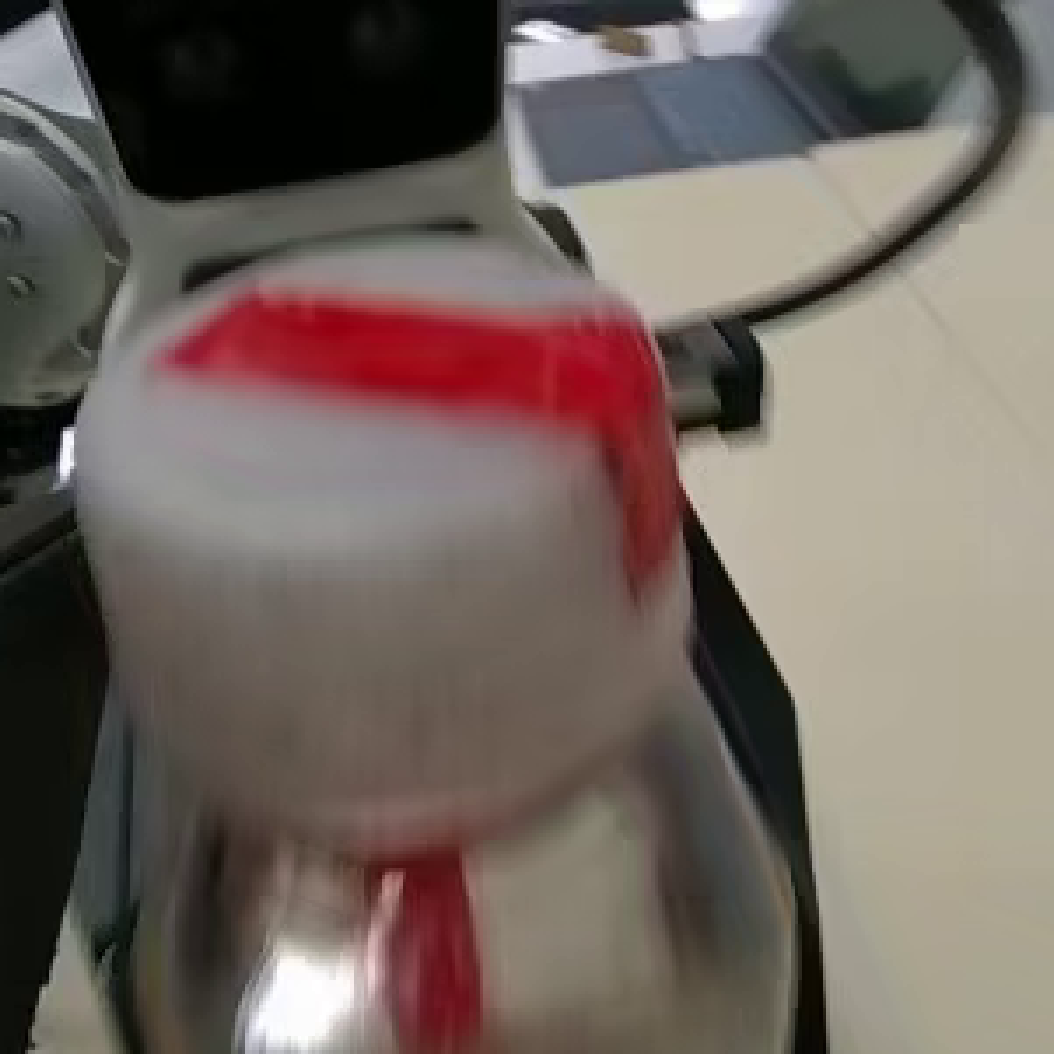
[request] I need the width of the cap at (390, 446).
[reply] 37 mm
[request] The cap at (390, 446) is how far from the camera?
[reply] 83 mm
